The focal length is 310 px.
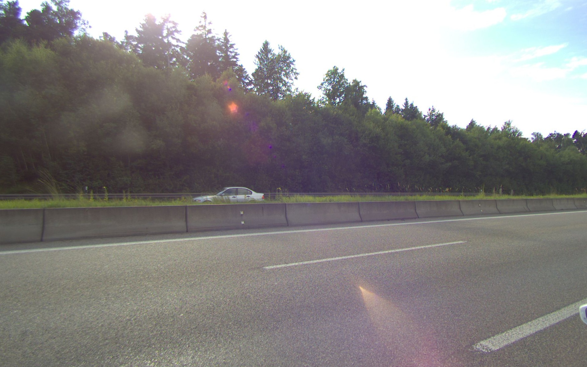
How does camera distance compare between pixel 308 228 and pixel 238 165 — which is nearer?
pixel 308 228

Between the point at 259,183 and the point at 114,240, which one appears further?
the point at 259,183

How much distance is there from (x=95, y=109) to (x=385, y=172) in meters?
37.2

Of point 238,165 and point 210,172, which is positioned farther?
point 238,165

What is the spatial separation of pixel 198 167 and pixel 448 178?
132 feet

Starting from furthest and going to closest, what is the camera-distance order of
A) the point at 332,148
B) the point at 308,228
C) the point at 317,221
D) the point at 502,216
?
1. the point at 332,148
2. the point at 502,216
3. the point at 317,221
4. the point at 308,228

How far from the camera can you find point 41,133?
2779 cm

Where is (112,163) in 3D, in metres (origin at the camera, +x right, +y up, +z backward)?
(-16.21, 1.74, -27.72)

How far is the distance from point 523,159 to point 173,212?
232 ft

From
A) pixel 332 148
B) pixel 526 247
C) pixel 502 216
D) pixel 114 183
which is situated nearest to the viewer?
pixel 526 247

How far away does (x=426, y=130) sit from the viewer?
4927 centimetres

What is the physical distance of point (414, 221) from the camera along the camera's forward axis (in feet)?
40.4

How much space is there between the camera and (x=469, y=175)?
53673mm

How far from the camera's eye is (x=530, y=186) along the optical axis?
205ft

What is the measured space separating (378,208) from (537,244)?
6.32 m

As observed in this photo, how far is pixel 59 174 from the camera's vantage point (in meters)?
25.0

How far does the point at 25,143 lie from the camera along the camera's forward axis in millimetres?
23843

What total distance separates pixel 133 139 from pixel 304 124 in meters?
18.5

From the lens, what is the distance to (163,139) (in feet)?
94.1

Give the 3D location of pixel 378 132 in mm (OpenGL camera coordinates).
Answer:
(11343, 6496, -40764)

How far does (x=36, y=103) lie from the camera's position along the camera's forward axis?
81.2 ft

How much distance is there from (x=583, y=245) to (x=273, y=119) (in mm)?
29433

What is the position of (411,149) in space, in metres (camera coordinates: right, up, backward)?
(17.72, 4.99, -46.03)
